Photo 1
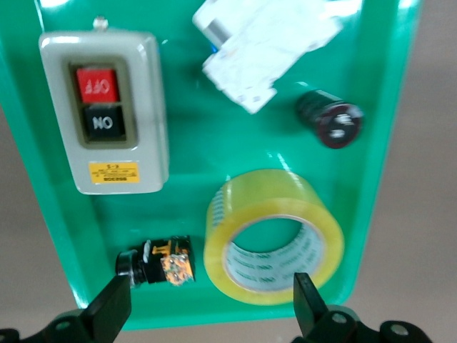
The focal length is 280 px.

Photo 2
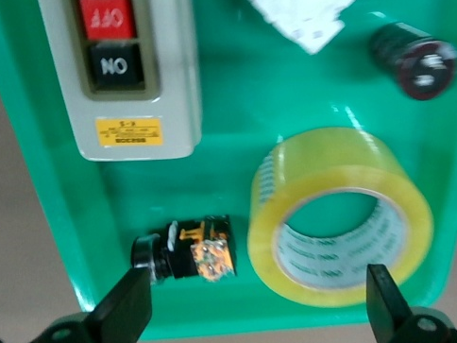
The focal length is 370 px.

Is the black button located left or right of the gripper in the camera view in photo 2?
right
